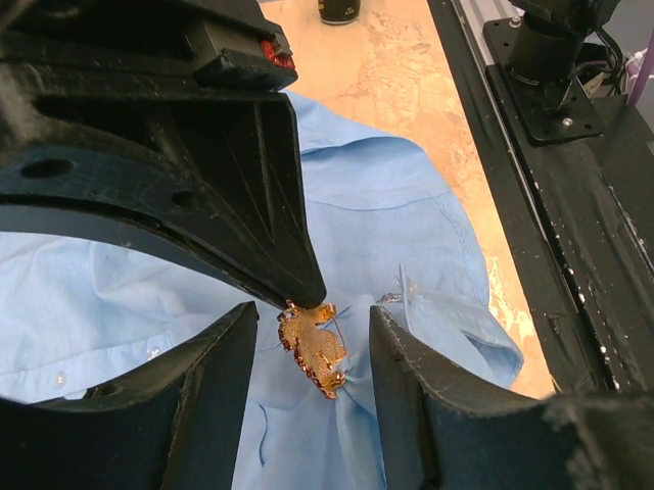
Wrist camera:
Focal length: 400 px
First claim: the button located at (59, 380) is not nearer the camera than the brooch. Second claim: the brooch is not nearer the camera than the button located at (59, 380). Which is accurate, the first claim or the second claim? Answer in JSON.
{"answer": "the first claim"}
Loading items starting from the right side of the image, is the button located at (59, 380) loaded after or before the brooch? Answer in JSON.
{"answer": "after"}
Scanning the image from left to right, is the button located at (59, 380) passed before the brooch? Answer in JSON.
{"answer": "yes"}
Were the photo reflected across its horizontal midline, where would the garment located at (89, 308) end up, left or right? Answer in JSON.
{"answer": "left"}
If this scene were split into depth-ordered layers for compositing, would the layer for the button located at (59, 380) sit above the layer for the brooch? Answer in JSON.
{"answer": "no"}
